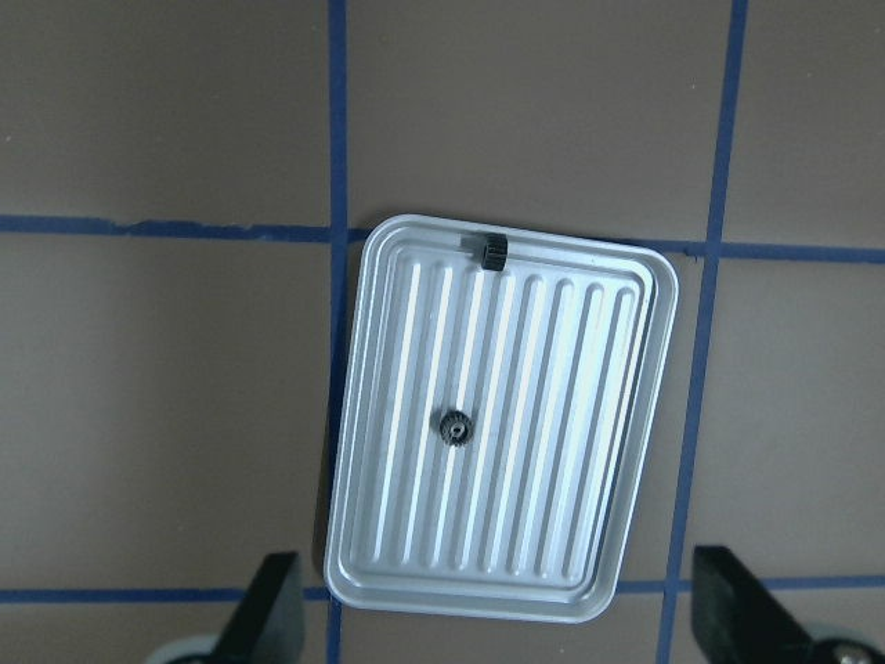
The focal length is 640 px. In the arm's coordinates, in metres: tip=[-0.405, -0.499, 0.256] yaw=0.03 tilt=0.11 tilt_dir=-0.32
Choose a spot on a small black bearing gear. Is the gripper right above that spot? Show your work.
Small black bearing gear: pixel (457, 428)
Spot straight below the gripper: (426, 369)
Error right in the image ~ 0.019 m
Error up in the image ~ -0.040 m
Image right, in the arm's axes = (cos(yaw), sin(yaw)) = (cos(0.03), sin(0.03)) = (1.000, 0.030)
Image up, in the arm's axes = (-sin(yaw), cos(yaw)) = (-0.030, 1.000)
Move = error right * image right + error up * image up = 0.019 * (1.000, 0.030) + (-0.040) * (-0.030, 1.000) = (0.020, -0.039) m
Target = tip + move = (-0.405, -0.499) + (0.020, -0.039) = (-0.385, -0.538) m
Length of the move = sqrt(0.020**2 + (-0.039)**2) = 0.044 m
Lined up (within 0.02 m)? 0.044 >= 0.02, so no
